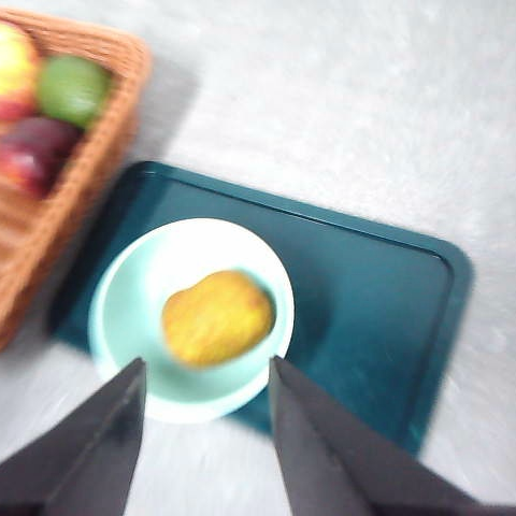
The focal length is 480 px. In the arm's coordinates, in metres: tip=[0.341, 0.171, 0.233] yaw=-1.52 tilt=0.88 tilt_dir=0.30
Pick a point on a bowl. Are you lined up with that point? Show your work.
Bowl: at (127, 312)
Going straight down, the gripper lands at: (294, 451)
Error right in the image ≈ -0.096 m
Error up in the image ≈ 0.080 m
Image right, in the arm's axes = (cos(yaw), sin(yaw)) = (cos(-1.52), sin(-1.52)) = (0.051, -0.999)
Image up, in the arm's axes = (-sin(yaw), cos(yaw)) = (0.999, 0.051)
Move = error right × image right + error up × image up = -0.096 × (0.051, -0.999) + 0.080 × (0.999, 0.051) = (0.075, 0.100) m
Target = tip + move = (0.341, 0.171) + (0.075, 0.100) = (0.416, 0.271) m
Length of the move = √(0.075² + 0.100²) = 0.125 m
Lined up (within 0.02 m)? 0.125 ≥ 0.02, so no
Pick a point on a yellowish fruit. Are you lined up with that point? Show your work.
Yellowish fruit: at (217, 318)
Going straight down, the gripper lands at: (294, 451)
Error right in the image ≈ -0.034 m
Error up in the image ≈ 0.068 m
Image right, in the arm's axes = (cos(yaw), sin(yaw)) = (cos(-1.52), sin(-1.52)) = (0.051, -0.999)
Image up, in the arm's axes = (-sin(yaw), cos(yaw)) = (0.999, 0.051)
Move = error right × image right + error up × image up = -0.034 × (0.051, -0.999) + 0.068 × (0.999, 0.051) = (0.066, 0.037) m
Target = tip + move = (0.341, 0.171) + (0.066, 0.037) = (0.407, 0.208) m
Length of the move = √(0.066² + 0.037²) = 0.076 m
Lined up (within 0.02 m)? 0.076 ≥ 0.02, so no
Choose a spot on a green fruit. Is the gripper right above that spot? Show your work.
Green fruit: at (73, 90)
Going straight down, the gripper lands at: (294, 451)
Error right in the image ≈ -0.135 m
Error up in the image ≈ 0.241 m
Image right, in the arm's axes = (cos(yaw), sin(yaw)) = (cos(-1.52), sin(-1.52)) = (0.051, -0.999)
Image up, in the arm's axes = (-sin(yaw), cos(yaw)) = (0.999, 0.051)
Move = error right × image right + error up × image up = -0.135 × (0.051, -0.999) + 0.241 × (0.999, 0.051) = (0.234, 0.147) m
Target = tip + move = (0.341, 0.171) + (0.234, 0.147) = (0.575, 0.318) m
Length of the move = √(0.234² + 0.147²) = 0.276 m
Lined up (within 0.02 m)? 0.276 ≥ 0.02, so no
